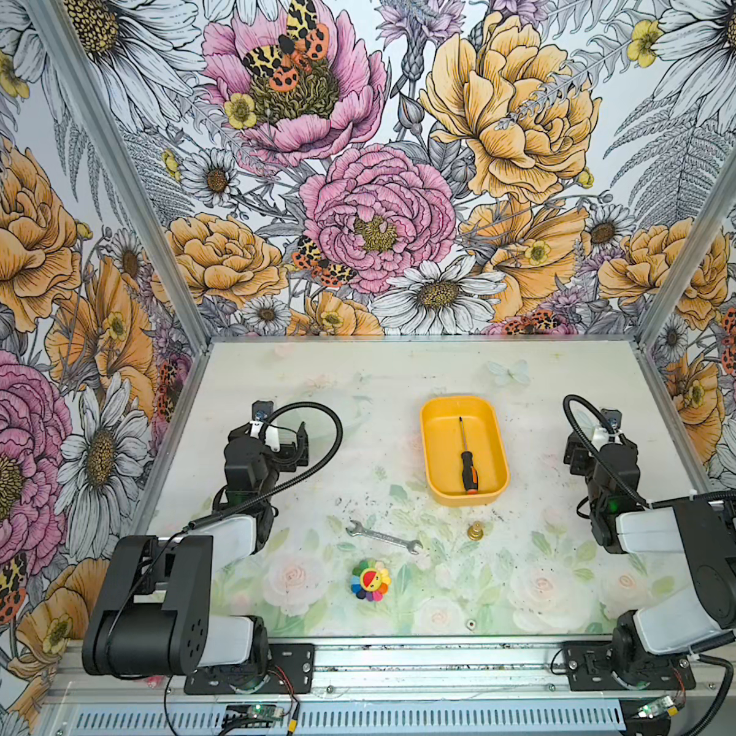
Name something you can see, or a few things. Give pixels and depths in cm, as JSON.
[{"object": "orange black handled screwdriver", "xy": [470, 479], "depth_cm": 94.5}, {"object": "yellow plastic bin", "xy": [484, 430], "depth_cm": 105.6}, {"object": "rainbow flower toy", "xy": [369, 576], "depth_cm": 83.4}, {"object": "silver metal wrench", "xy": [358, 530], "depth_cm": 90.4}]
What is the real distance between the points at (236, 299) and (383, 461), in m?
0.568
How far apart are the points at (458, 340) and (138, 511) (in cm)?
86.1
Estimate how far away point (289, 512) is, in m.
0.930
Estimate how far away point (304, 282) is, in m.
1.148
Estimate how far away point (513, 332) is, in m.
1.280
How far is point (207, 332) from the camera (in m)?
1.262
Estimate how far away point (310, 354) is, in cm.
122.4
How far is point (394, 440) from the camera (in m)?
1.037
